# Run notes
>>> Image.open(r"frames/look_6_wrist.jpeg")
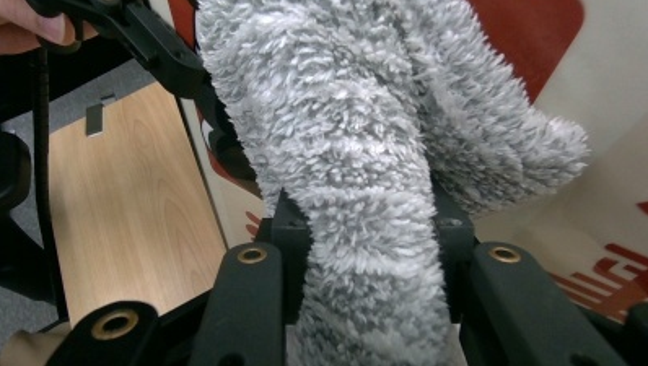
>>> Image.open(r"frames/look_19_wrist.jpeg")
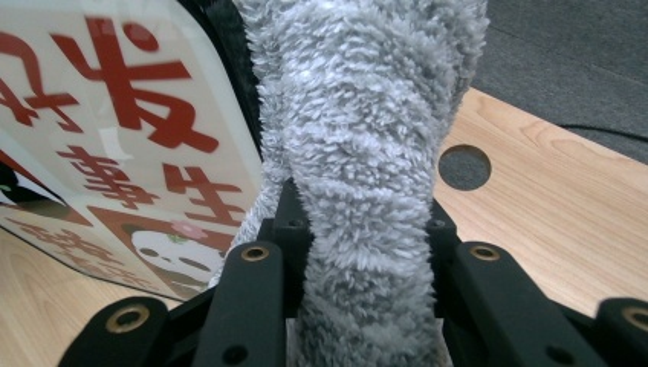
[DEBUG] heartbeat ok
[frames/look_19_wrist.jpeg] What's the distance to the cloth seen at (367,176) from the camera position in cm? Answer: Approx. 7.5 cm.
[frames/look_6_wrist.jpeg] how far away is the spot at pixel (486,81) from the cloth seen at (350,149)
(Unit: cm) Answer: Approx. 3.3 cm.
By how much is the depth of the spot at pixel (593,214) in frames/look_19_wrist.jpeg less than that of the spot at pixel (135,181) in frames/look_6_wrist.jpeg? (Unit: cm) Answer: 11.3 cm.
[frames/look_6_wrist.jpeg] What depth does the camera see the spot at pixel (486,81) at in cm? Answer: Approx. 7.5 cm.
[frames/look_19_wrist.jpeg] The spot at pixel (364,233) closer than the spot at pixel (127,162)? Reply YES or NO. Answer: YES.
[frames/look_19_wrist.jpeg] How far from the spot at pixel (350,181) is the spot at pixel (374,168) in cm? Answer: Approx. 0.6 cm.
